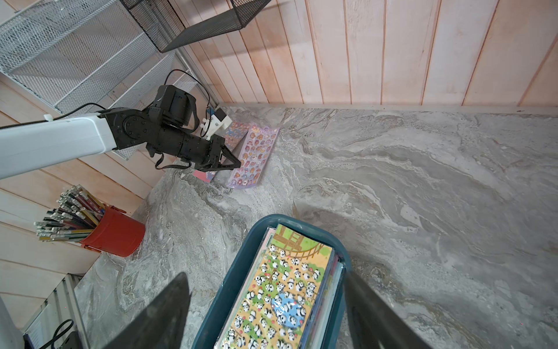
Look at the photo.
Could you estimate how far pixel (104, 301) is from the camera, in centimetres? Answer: 48.0 centimetres
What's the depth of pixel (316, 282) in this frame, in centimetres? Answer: 26.9 centimetres
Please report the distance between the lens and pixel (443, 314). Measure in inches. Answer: 9.2 inches
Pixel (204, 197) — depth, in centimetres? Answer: 53.5 centimetres
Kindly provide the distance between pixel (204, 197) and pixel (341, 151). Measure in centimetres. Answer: 36.8 centimetres
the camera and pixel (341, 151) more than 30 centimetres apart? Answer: yes
